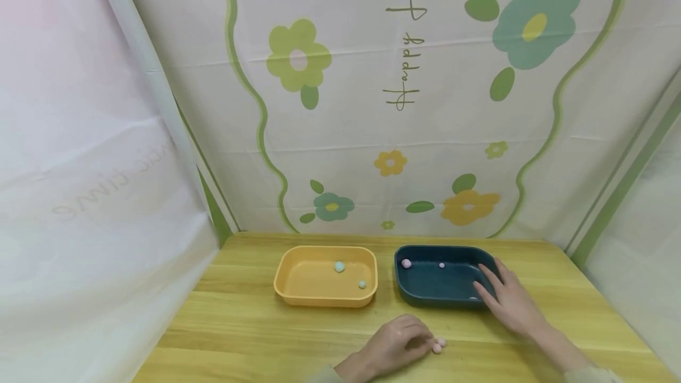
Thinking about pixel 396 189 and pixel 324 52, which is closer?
pixel 324 52

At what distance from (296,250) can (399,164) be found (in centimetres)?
37.6

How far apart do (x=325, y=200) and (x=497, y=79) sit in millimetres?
494

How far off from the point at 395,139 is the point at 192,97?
1.537 feet

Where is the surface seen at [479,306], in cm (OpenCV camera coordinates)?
(32.1, 29.5, 57.1)

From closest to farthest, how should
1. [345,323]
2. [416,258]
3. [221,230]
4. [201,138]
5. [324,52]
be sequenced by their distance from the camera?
1. [324,52]
2. [345,323]
3. [201,138]
4. [416,258]
5. [221,230]

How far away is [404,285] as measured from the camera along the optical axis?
646mm

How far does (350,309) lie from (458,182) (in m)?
0.439

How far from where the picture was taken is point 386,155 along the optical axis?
0.599 m

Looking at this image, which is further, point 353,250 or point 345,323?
point 353,250

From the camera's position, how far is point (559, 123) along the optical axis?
0.526 metres

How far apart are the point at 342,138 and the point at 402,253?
1.258 feet

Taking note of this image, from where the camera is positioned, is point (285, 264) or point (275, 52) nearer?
point (275, 52)

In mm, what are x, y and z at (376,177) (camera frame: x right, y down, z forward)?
(92, -42, 646)

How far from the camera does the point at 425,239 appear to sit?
77.0 centimetres

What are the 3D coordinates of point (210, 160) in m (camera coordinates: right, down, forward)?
(-0.351, -0.094, 0.664)

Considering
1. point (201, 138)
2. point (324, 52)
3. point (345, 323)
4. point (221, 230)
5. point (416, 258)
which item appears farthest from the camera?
point (221, 230)

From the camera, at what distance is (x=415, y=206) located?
0.703 m

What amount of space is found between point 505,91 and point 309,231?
25.44 inches

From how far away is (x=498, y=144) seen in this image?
1.835ft

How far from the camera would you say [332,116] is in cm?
54.6

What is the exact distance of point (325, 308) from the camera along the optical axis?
0.584m

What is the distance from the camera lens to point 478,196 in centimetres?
66.1
